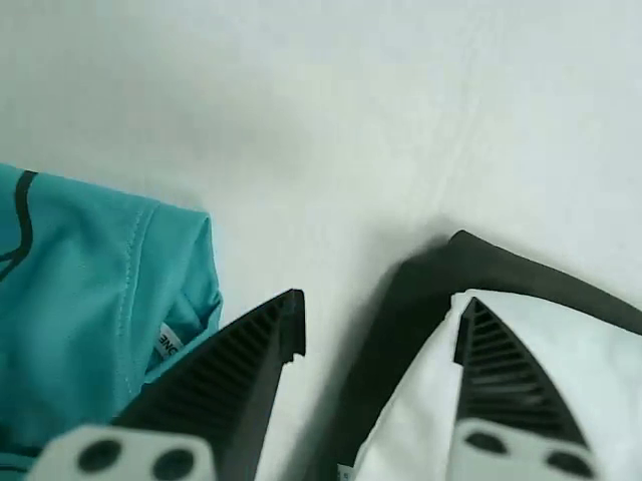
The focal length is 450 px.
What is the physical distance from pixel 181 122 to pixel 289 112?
4.7 cm

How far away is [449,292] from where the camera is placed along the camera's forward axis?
18.8cm

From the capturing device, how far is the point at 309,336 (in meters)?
0.208

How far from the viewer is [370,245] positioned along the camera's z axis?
0.683ft

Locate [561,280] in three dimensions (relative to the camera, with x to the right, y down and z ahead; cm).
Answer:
(10.4, 1.8, 20.6)

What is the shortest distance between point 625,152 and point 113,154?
236 mm

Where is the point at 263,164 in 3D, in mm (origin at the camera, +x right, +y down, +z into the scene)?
(-30, -34, 200)

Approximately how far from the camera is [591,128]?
217 millimetres

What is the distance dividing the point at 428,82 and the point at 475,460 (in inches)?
6.82

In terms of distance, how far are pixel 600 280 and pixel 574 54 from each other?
4.28 inches

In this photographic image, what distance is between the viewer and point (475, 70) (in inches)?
8.21

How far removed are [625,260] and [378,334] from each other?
0.427 feet

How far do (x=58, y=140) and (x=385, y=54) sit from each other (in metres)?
0.145

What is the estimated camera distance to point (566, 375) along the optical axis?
0.575 feet

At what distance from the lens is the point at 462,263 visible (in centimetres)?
19.4

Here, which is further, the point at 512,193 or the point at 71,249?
the point at 512,193

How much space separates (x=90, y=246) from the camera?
0.574ft

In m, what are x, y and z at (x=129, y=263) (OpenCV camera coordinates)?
(-0.078, 0.009, 0.176)

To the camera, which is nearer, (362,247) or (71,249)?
(71,249)

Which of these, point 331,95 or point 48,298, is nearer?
point 48,298

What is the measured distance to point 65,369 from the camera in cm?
17.1
